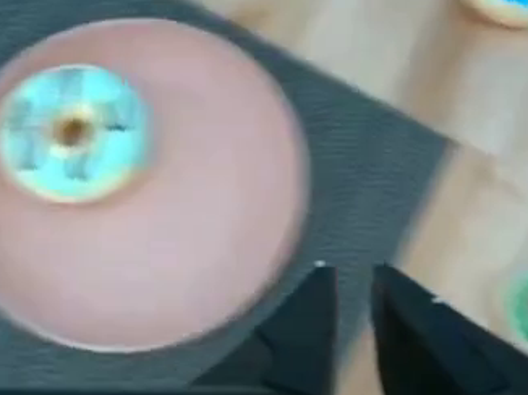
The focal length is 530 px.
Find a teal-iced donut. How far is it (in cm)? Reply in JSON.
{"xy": [73, 122], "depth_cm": 29.2}
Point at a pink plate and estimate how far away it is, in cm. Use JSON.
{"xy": [120, 274], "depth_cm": 30.3}
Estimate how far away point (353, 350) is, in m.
0.313
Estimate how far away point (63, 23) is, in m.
0.342
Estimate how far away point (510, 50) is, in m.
0.371
